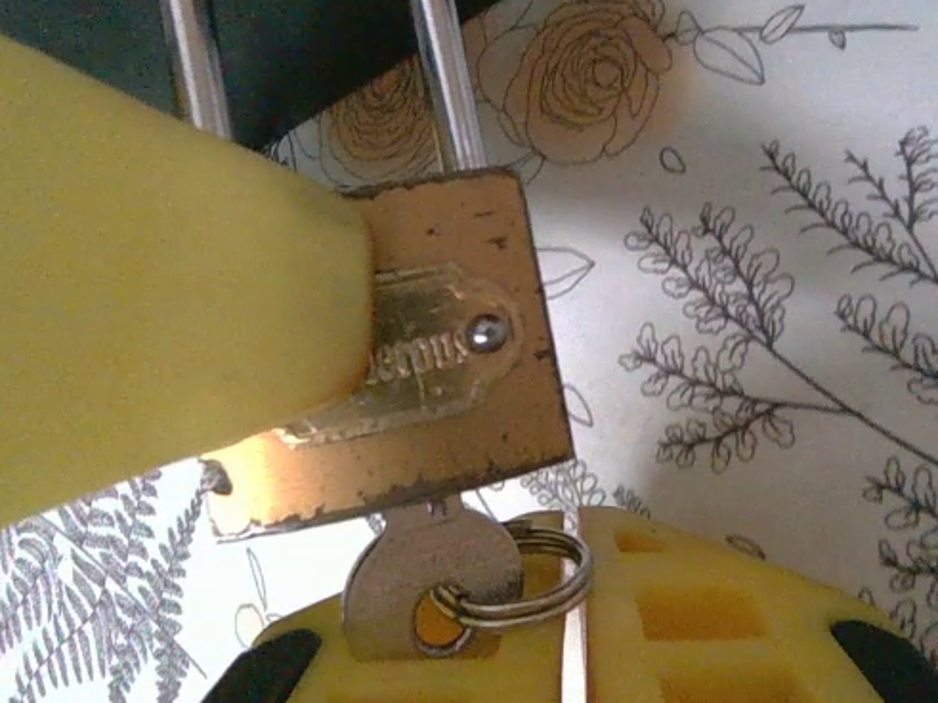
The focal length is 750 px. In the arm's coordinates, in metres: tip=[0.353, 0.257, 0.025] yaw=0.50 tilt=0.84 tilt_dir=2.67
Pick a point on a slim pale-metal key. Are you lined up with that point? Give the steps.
Slim pale-metal key: at (413, 587)
Spot straight below the gripper: (607, 535)
Offset right in the picture ~ 0.004 m
Offset up in the picture ~ 0.000 m
Picture right, in the arm's axes = (cos(yaw), sin(yaw)) = (cos(0.50), sin(0.50)) = (0.878, 0.479)
Picture up, in the arm's axes = (-sin(yaw), cos(yaw)) = (-0.479, 0.878)
Move = offset right * picture right + offset up * picture up = 0.004 * (0.878, 0.479) + 0.000 * (-0.479, 0.878) = (0.004, 0.002) m
Target = tip + move = (0.353, 0.257) + (0.004, 0.002) = (0.357, 0.259) m
Distance to move = sqrt(0.004**2 + 0.002**2) = 0.004 m
Lined up (within 0.02 m)? 0.004 < 0.02, so yes
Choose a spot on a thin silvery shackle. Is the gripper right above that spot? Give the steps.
Thin silvery shackle: at (432, 16)
Spot straight below the gripper: (607, 535)
Offset right in the picture ~ 0.012 m (as if seen from straight overhead; perspective puts the point's pixel left of the landing spot)
Offset up in the picture ~ 0.049 m
Picture right, in the arm's axes = (cos(yaw), sin(yaw)) = (cos(0.50), sin(0.50)) = (0.878, 0.479)
Picture up, in the arm's axes = (-sin(yaw), cos(yaw)) = (-0.479, 0.878)
Move = offset right * picture right + offset up * picture up = 0.012 * (0.878, 0.479) + 0.049 * (-0.479, 0.878) = (-0.013, 0.049) m
Target = tip + move = (0.353, 0.257) + (-0.013, 0.049) = (0.340, 0.306) m
Distance to move = sqrt((-0.013)**2 + 0.049**2) = 0.051 m
Lined up (within 0.02 m)? 0.051 >= 0.02, so no
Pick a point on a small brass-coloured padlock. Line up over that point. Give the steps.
Small brass-coloured padlock: at (490, 415)
Spot straight below the gripper: (607, 535)
Offset right in the picture ~ 0.014 m (as if seen from straight overhead; perspective puts the point's pixel left of the landing spot)
Offset up in the picture ~ 0.015 m
Picture right, in the arm's axes = (cos(yaw), sin(yaw)) = (cos(0.50), sin(0.50)) = (0.878, 0.479)
Picture up, in the arm's axes = (-sin(yaw), cos(yaw)) = (-0.479, 0.878)
Move = offset right * picture right + offset up * picture up = 0.014 * (0.878, 0.479) + 0.015 * (-0.479, 0.878) = (0.005, 0.020) m
Target = tip + move = (0.353, 0.257) + (0.005, 0.020) = (0.358, 0.277) m
Distance to move = sqrt(0.005**2 + 0.020**2) = 0.021 m
Already lined up (within 0.02 m)? 0.021 >= 0.02, so no
